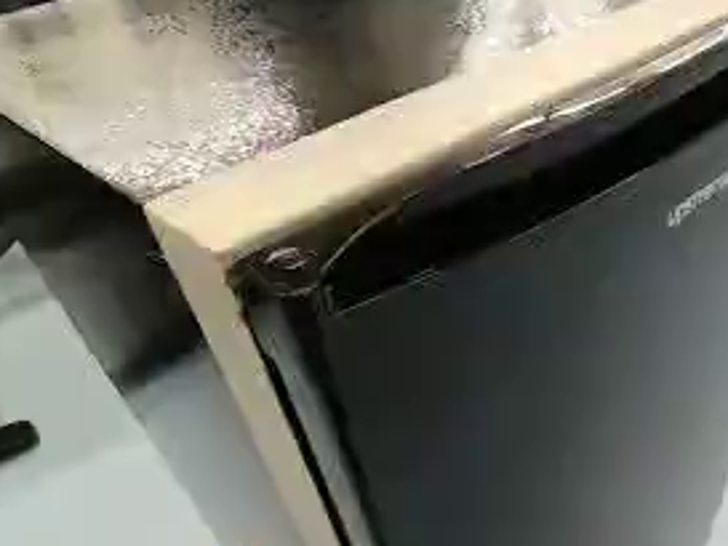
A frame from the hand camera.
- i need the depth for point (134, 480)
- 1190 millimeters
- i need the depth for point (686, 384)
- 425 millimeters
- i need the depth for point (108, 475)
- 1214 millimeters
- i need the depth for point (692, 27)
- 335 millimeters
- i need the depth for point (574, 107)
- 281 millimeters
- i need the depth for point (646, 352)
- 355 millimeters
